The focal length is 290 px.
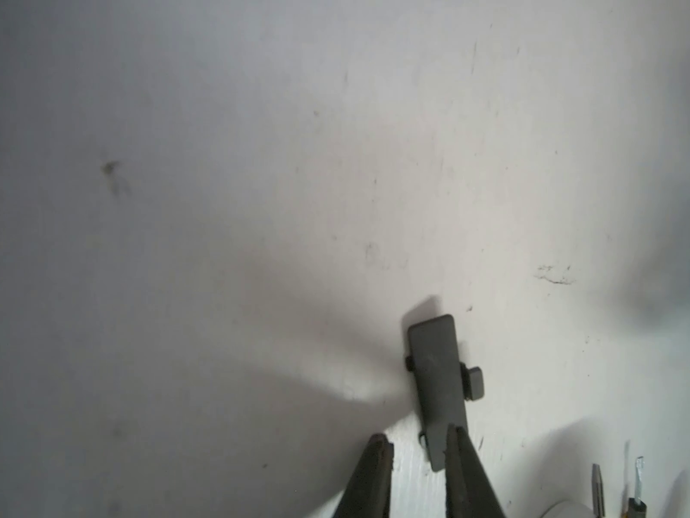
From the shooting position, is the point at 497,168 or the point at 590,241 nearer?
the point at 497,168

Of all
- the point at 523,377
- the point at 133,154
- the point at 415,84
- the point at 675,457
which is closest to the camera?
the point at 133,154

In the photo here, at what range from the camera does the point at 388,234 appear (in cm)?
9.4

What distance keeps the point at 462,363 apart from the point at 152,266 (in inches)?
4.12

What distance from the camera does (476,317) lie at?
4.51 inches

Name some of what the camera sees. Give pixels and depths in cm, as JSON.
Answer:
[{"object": "small flat black cover", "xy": [439, 385], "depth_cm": 10.1}]

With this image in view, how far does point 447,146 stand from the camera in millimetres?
101

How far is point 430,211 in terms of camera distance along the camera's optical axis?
0.100 meters

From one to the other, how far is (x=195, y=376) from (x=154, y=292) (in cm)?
2.1

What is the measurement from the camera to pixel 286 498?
85 millimetres

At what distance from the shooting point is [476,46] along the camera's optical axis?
10.4cm

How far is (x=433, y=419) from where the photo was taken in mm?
102

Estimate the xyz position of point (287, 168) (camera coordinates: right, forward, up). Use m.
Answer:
(-0.015, 0.080, 0.022)

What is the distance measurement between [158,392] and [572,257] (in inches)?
7.27

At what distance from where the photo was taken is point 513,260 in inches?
4.81

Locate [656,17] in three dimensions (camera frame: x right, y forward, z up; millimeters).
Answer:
(201, 167, 147)

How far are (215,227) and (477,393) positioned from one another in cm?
10.6

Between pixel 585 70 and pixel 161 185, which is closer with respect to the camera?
pixel 161 185
